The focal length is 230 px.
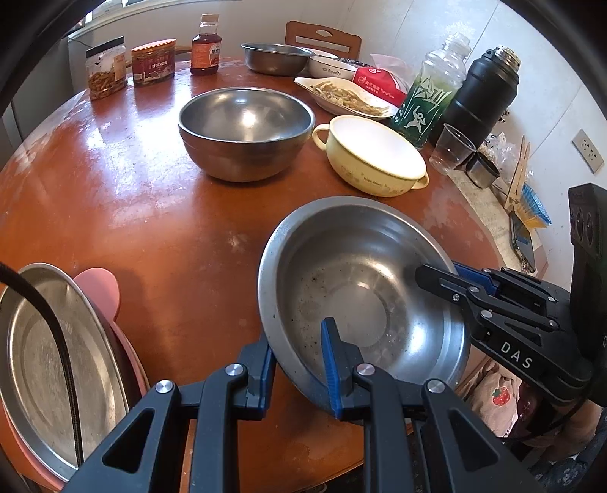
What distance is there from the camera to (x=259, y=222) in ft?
0.602

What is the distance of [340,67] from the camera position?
1.224 feet

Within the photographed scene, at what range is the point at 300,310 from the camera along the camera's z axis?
0.490 ft

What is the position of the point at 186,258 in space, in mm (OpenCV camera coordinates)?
(-83, -5, 155)

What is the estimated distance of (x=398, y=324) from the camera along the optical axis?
0.163m

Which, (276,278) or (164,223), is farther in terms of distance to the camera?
(164,223)

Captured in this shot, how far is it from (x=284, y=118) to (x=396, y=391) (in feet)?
0.741

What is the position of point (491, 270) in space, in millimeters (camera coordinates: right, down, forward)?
(151, 4, 140)

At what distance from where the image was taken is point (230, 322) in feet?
0.467

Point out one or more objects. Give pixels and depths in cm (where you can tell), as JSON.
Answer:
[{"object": "steel plate", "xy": [45, 341]}, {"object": "wide steel bowl", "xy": [360, 288], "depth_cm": 17.1}, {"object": "deep steel bowl", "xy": [242, 128], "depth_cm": 19.5}, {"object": "round brown table", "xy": [114, 212], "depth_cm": 15.5}, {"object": "sauce bottle", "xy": [205, 49]}, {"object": "yellow two-handled bowl", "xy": [374, 159]}]

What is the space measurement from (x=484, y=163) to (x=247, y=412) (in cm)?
49.6

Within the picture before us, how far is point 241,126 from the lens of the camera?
19.4 cm

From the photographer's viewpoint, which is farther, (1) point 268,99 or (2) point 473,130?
(2) point 473,130

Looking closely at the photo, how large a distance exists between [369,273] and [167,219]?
16.8 cm

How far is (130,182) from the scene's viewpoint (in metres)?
0.173

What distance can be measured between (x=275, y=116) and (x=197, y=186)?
0.101 meters

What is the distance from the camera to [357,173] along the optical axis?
199 millimetres

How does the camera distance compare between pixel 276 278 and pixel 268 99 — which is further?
pixel 268 99
